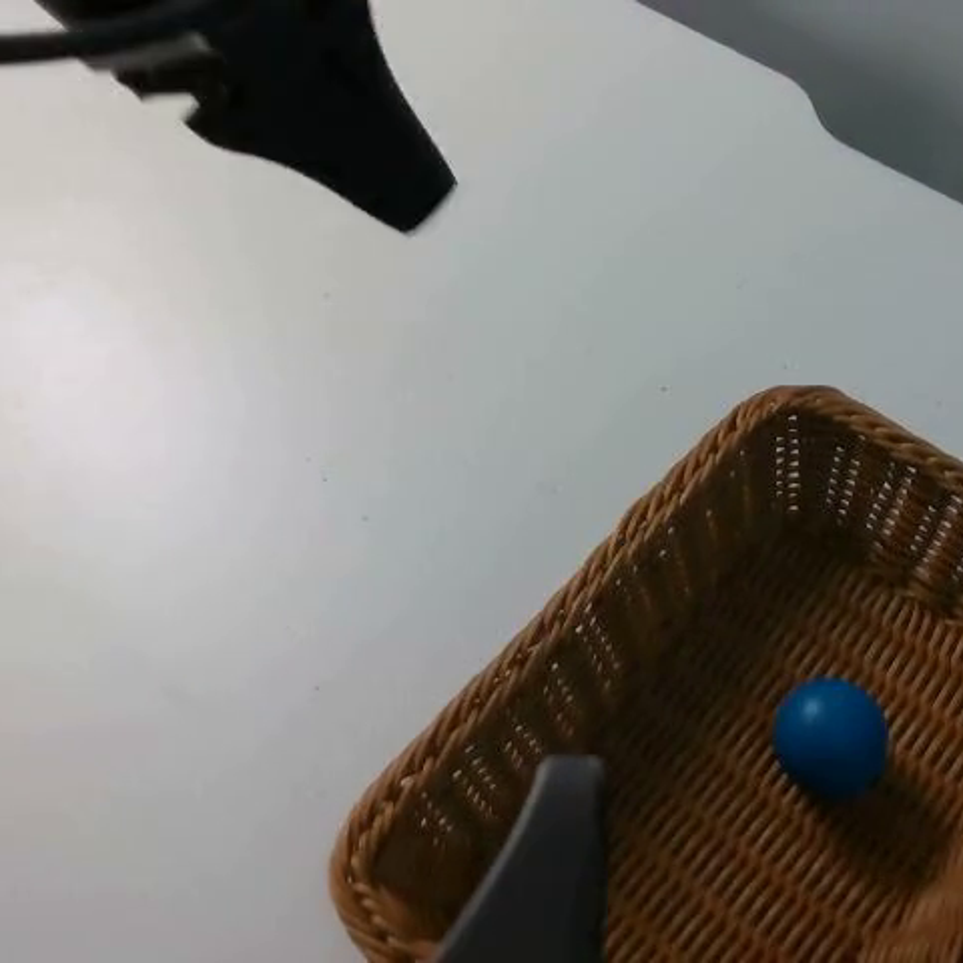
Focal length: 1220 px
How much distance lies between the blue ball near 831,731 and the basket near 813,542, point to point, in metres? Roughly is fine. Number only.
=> 0.12
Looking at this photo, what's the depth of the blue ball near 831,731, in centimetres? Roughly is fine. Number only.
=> 46
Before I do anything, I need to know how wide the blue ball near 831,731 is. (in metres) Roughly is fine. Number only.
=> 0.04
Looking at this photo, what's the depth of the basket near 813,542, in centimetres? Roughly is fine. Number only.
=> 56
